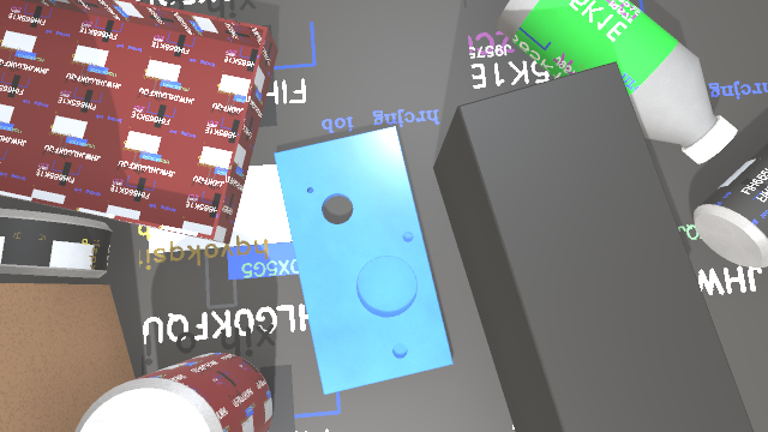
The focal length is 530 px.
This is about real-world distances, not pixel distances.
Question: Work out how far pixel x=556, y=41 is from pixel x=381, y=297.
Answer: 20.0 centimetres.

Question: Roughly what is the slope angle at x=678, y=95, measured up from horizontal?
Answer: 33°.

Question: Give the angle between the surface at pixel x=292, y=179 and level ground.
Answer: 0°.

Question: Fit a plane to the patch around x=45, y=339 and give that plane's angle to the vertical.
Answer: 0°.

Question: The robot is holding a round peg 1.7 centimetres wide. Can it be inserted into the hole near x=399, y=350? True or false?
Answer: False.

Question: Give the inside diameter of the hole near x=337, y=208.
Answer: 2.1 centimetres.

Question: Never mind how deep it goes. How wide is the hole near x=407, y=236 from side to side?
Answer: 0.7 centimetres.

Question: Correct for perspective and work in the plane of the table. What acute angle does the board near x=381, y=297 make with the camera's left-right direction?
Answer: 77°.

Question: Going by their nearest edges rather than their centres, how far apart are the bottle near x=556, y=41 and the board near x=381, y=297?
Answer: 9.6 centimetres.

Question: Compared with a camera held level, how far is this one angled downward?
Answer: 82°.

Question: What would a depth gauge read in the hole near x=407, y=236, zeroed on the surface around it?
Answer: 0.4 centimetres.

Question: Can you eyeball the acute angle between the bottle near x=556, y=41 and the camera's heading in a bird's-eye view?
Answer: 46°.

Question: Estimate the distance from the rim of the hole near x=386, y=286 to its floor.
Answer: 0.5 centimetres.

